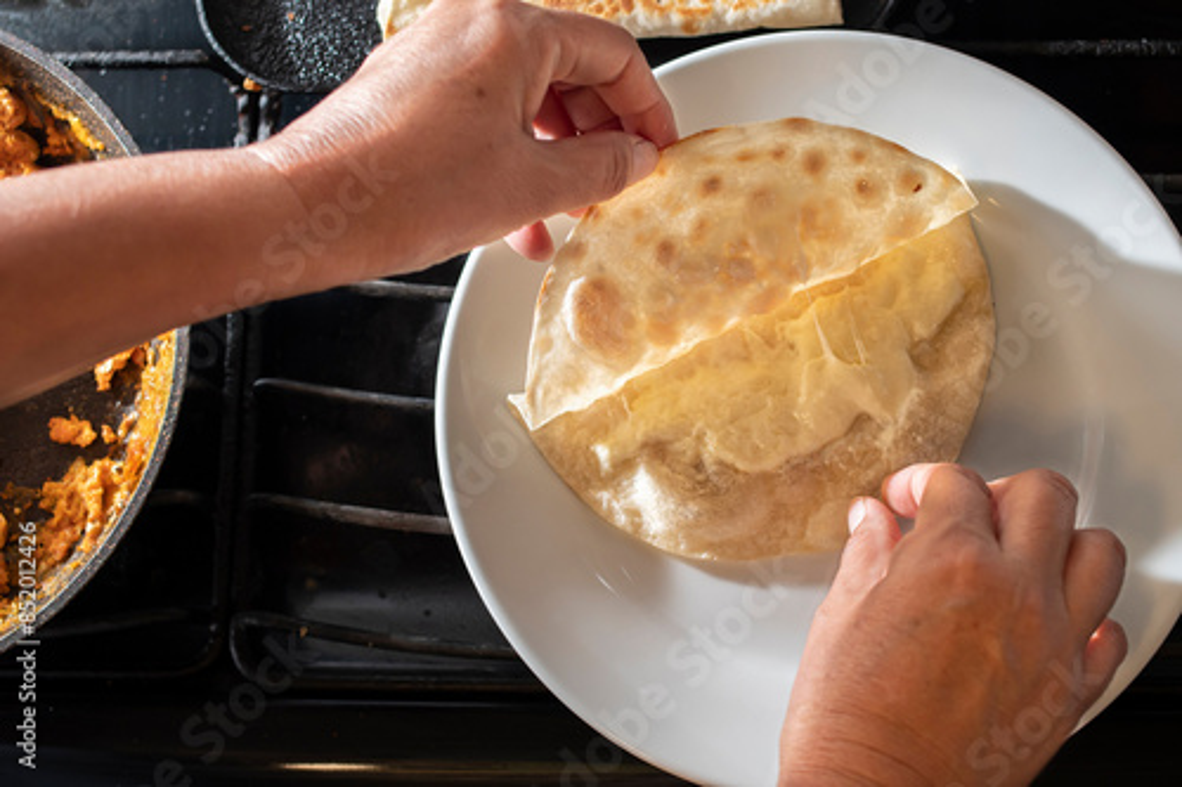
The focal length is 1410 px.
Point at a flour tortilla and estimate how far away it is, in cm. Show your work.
Position in the image: (762, 336)
Edges: (554, 464), (970, 204)
Apparent size = √((970 - 554)² + (464 - 204)²) = 491 px
Physical size ≈ 19.0 cm
Depth = focal length · physical size / apparent size = 1410 · 19.0 / 491 = 54.6 cm
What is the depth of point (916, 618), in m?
0.45
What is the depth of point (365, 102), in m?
0.47
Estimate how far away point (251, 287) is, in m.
0.46
